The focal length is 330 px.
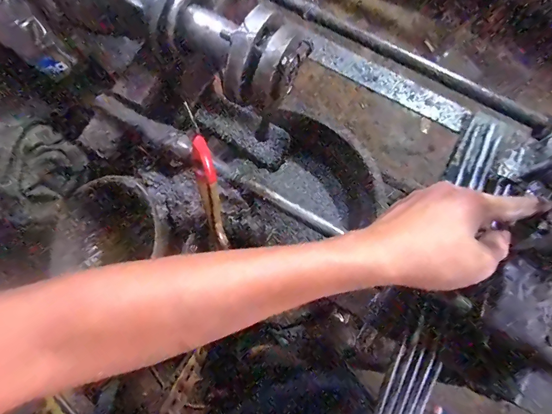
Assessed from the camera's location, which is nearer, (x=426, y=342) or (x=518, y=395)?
(x=518, y=395)

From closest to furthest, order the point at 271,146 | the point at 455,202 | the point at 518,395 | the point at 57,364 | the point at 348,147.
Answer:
1. the point at 57,364
2. the point at 455,202
3. the point at 518,395
4. the point at 271,146
5. the point at 348,147

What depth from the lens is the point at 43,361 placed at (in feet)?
0.638

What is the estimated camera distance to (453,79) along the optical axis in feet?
1.124

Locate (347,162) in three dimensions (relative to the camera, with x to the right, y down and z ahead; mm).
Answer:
(186, -116, 857)

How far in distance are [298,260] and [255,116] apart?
0.941ft

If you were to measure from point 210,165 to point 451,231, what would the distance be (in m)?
0.194

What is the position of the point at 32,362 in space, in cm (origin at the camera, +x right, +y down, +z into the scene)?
(-14.0, 9.0, 19.0)

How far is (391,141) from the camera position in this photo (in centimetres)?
109.0

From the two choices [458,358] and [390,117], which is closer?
[458,358]

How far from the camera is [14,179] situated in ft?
1.199

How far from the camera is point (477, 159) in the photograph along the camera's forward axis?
0.392 m

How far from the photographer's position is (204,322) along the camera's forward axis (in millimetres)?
227

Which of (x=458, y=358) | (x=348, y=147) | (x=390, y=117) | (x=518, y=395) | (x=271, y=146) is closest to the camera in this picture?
(x=518, y=395)

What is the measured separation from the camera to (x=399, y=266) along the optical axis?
9.13 inches

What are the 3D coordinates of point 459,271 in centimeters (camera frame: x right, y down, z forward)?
(12.8, 4.5, 23.2)

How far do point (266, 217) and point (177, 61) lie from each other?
0.593 ft

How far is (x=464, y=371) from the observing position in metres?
0.325

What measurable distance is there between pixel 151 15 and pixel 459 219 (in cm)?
31.1

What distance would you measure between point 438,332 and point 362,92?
0.889m

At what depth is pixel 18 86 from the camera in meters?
0.360

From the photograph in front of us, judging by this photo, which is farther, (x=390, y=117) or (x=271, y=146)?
(x=390, y=117)
